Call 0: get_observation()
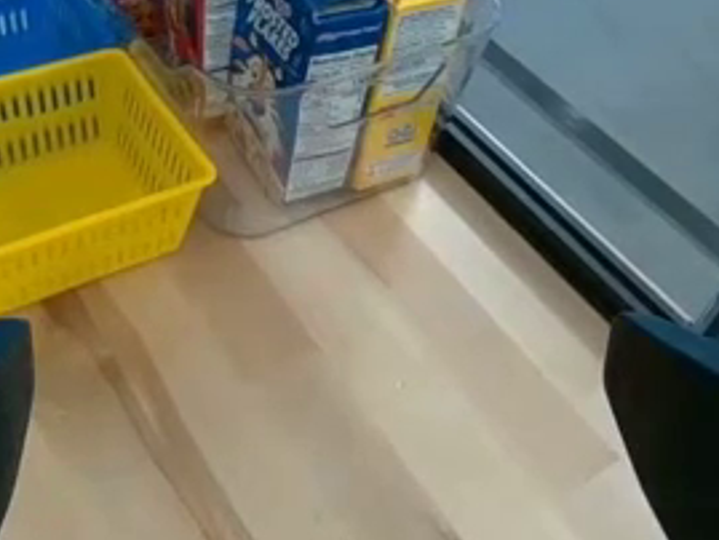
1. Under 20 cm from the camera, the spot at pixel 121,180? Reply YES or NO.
NO.
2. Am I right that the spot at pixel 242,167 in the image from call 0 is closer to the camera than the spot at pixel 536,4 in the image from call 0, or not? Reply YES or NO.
YES.
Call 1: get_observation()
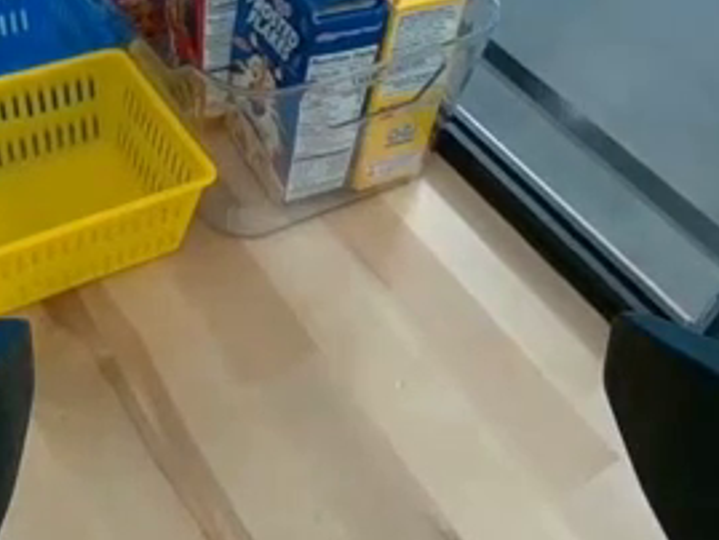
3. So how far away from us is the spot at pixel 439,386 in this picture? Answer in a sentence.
That's 41.5 cm.
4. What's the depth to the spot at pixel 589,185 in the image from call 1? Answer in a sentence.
That's 186.9 cm.
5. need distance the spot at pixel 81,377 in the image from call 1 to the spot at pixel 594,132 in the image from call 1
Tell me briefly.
Approximately 177.2 cm.
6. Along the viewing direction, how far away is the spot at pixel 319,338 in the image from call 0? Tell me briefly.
42.0 cm.
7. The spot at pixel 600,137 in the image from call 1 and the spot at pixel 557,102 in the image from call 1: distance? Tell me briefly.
Best guess: 13.4 cm.
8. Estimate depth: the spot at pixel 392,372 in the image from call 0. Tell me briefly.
41.5 cm, roughly.
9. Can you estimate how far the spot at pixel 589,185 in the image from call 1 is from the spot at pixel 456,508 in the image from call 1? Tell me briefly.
Looks like 158.0 cm.
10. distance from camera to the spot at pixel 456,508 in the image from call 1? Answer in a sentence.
That's 37.6 cm.
